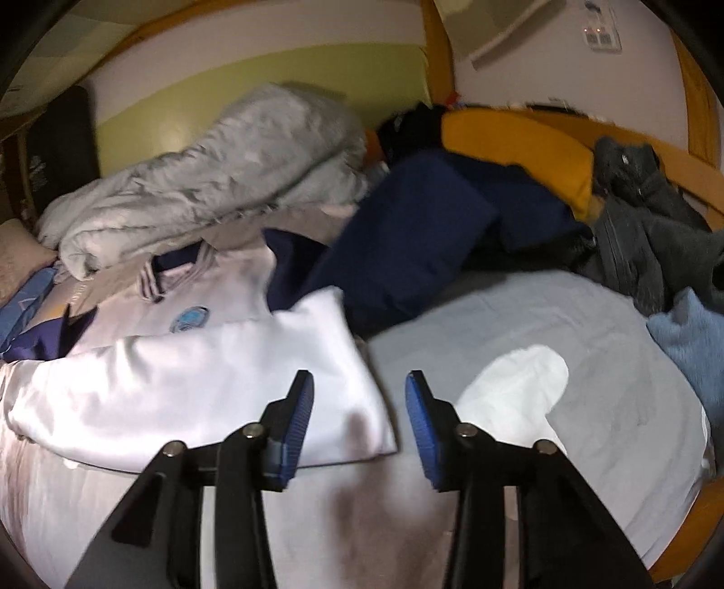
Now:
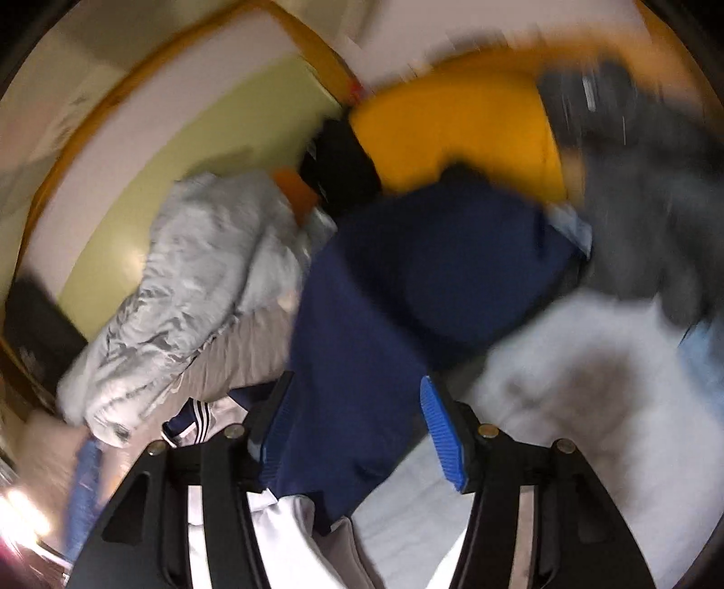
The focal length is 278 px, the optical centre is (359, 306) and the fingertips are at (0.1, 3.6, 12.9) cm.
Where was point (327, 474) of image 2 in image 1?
[360, 295]
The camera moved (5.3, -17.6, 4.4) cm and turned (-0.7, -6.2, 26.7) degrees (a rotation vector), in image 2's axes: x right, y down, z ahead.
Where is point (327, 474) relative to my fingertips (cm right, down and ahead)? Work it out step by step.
In image 1: (360, 295)
Lens distortion: too large to triangulate
Depth ≈ 22.3 cm
Right of the camera ≈ -3.0 cm
Down from the camera ≈ 15.6 cm
From the fingertips = (right, down, depth) - fingertips = (-3.0, 15.6, 22.3) - (0.1, 3.6, 12.9) = (-3.1, 12.0, 9.4) cm
Between the fingers? no
